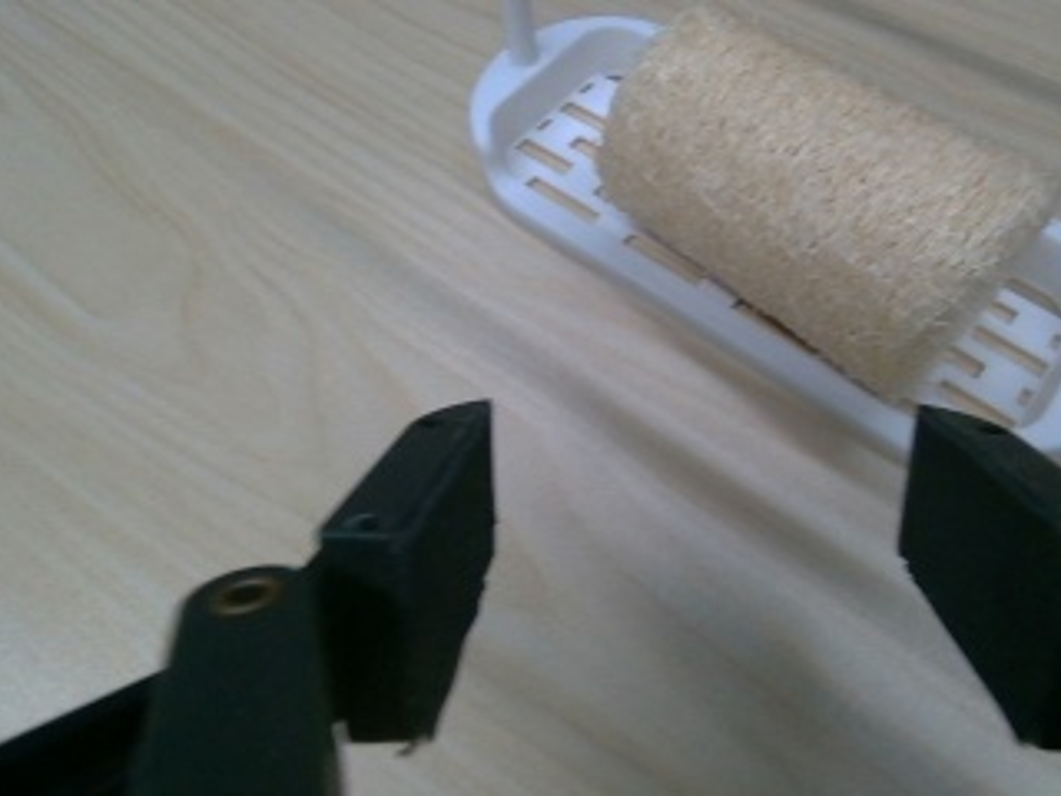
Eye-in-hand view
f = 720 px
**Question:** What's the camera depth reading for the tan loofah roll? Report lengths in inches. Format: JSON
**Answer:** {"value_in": 5.1}

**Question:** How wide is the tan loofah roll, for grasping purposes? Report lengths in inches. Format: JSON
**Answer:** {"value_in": 1.8}

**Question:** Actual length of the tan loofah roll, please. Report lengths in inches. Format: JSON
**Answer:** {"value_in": 3.2}

